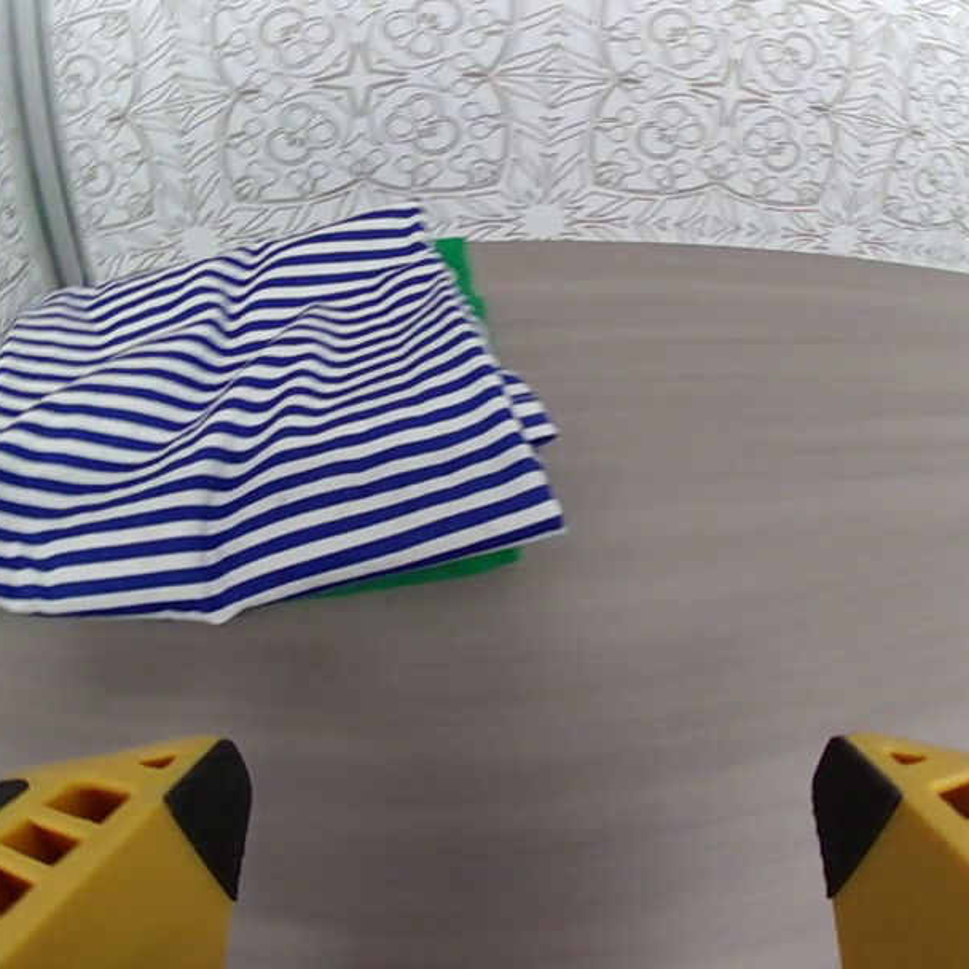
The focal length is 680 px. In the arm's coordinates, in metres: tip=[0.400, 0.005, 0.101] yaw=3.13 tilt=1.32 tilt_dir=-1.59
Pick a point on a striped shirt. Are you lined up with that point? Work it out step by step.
Striped shirt: at (249, 462)
Going straight down, the gripper lands at: (496, 909)
Offset right in the picture ~ -0.093 m
Offset up in the picture ~ 0.140 m
Picture right, in the arm's axes = (cos(yaw), sin(yaw)) = (cos(3.13), sin(3.13)) = (-1.000, 0.012)
Picture up, in the arm's axes = (-sin(yaw), cos(yaw)) = (-0.012, -1.000)
Move = offset right * picture right + offset up * picture up = -0.093 * (-1.000, 0.012) + 0.140 * (-0.012, -1.000) = (0.091, -0.141) m
New position = tip + move = (0.400, 0.005) + (0.091, -0.141) = (0.491, -0.136) m
Length of the move = sqrt(0.091**2 + (-0.141)**2) = 0.168 m
Lined up (within 0.02 m)? 0.168 >= 0.02, so no
